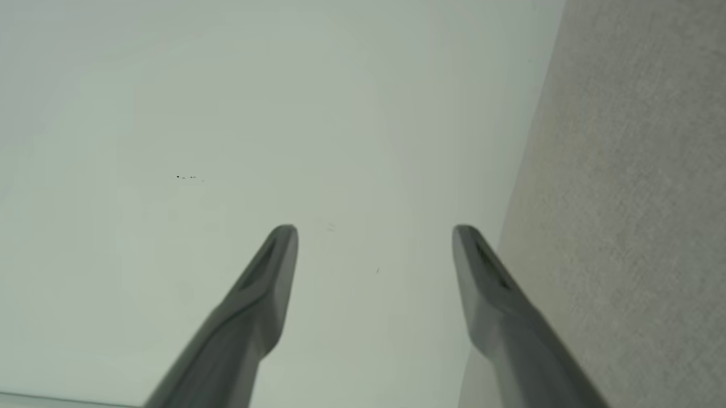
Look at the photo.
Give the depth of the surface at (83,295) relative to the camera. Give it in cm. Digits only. 88.5
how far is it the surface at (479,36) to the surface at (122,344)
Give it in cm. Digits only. 105.5
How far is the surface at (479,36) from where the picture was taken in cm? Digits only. 52.9
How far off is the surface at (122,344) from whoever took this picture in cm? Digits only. 97.8
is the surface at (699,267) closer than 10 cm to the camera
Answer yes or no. No
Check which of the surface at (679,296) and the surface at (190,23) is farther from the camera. surface at (190,23)
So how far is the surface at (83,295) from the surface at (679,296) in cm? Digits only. 106.7
